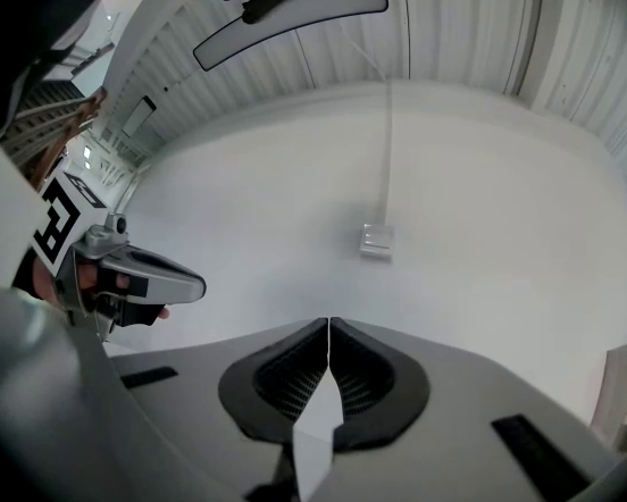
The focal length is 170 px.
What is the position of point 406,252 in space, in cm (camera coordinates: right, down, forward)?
(25.3, 0.8, 43.2)

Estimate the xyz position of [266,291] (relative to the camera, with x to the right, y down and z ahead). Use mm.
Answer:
(-151, 130, 545)

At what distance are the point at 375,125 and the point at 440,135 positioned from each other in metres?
0.29

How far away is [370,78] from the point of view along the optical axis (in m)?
0.81

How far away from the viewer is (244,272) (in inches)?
23.57

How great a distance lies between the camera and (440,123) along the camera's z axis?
0.52m

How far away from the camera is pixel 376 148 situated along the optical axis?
1.910 ft

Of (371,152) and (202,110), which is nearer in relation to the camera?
(371,152)

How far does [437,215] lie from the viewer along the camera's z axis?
0.43m

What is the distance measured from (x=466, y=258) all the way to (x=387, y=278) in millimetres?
231

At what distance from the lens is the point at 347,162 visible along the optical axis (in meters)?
0.60

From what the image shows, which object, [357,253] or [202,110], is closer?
[357,253]

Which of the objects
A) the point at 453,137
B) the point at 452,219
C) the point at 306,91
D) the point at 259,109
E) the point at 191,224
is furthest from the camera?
the point at 259,109

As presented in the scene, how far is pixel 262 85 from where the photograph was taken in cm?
105.6

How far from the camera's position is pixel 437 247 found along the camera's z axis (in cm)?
40.5

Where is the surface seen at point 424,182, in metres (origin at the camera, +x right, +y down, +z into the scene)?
(0.363, -0.224, 0.472)

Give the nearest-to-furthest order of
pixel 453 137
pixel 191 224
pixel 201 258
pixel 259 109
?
pixel 453 137 → pixel 201 258 → pixel 191 224 → pixel 259 109

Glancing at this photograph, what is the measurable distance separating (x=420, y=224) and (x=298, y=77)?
140.6cm

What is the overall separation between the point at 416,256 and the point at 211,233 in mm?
816

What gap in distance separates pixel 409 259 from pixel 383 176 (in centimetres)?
30.3

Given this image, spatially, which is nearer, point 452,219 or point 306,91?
point 452,219

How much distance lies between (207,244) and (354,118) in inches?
36.22

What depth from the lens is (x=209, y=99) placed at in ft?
4.07
